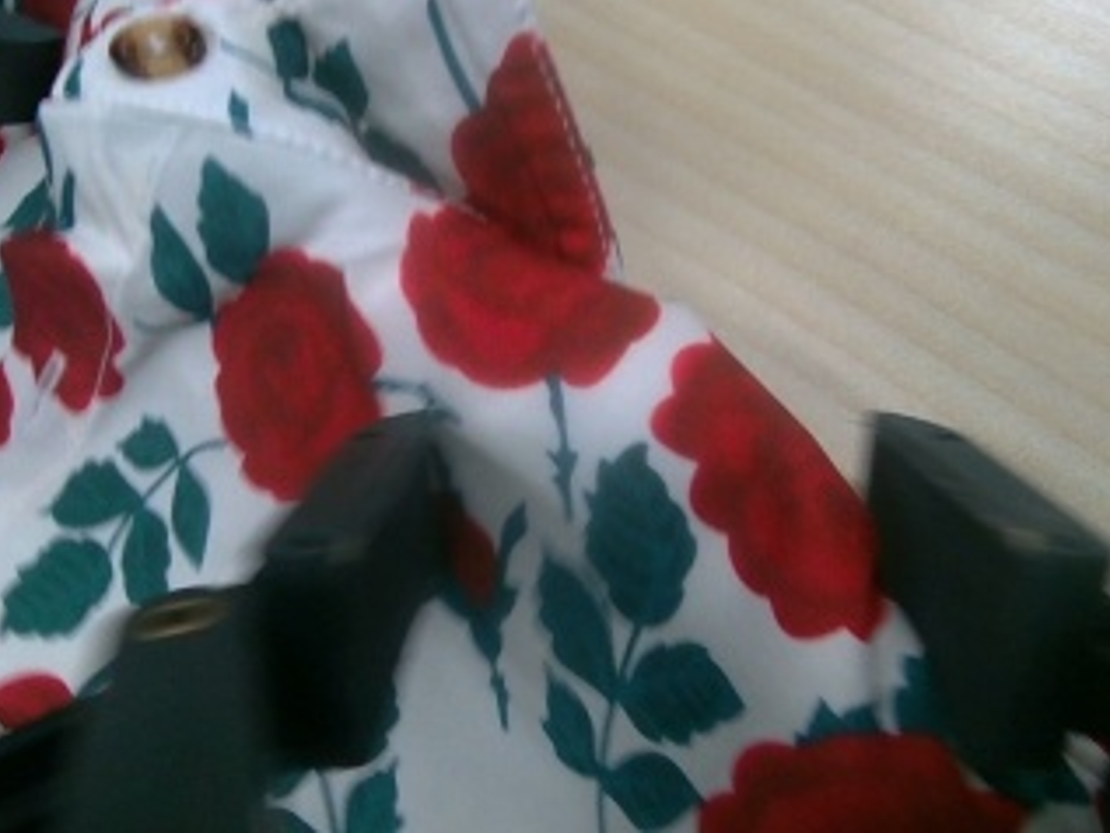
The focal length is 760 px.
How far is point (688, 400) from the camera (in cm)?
9.1
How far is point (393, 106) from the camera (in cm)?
10.2
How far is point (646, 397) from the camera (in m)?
0.09
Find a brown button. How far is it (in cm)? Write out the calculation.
Pixel: (159, 47)
Endpoints: (110, 47), (204, 47)
Apparent size = 204 - 110 = 94 px
Real size ≈ 1.1 cm
Distance from the camera = focal length × real size / apparent size = 760 × 1.1 / 94 = 8.9 cm
